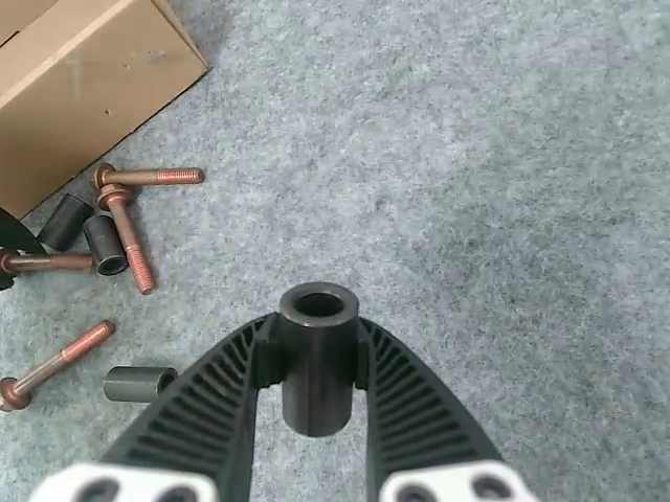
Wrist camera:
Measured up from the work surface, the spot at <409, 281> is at 0.000 m.
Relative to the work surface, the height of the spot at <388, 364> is 0.112 m.
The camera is 0.222 m above the work surface.
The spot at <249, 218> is 0.000 m above the work surface.
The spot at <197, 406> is 0.137 m above the work surface.
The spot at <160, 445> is 0.146 m above the work surface.
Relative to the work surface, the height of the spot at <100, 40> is 0.062 m.
